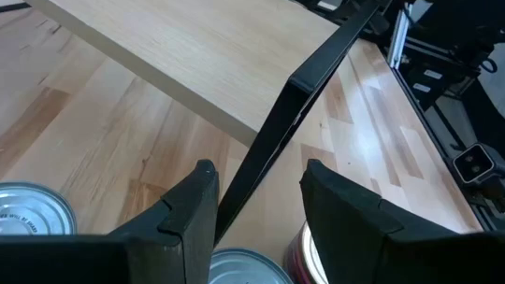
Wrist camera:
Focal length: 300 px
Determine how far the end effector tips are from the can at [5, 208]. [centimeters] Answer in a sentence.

The gap from the gripper tips to the can at [5, 208] is around 19.9 centimeters.

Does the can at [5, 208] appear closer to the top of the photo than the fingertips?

No.

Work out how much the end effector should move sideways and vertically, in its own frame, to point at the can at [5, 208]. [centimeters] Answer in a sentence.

The in-plane displacement from the gripper axis to the can at [5, 208] amounts to 16.8 centimeters left and 7.2 centimeters down.

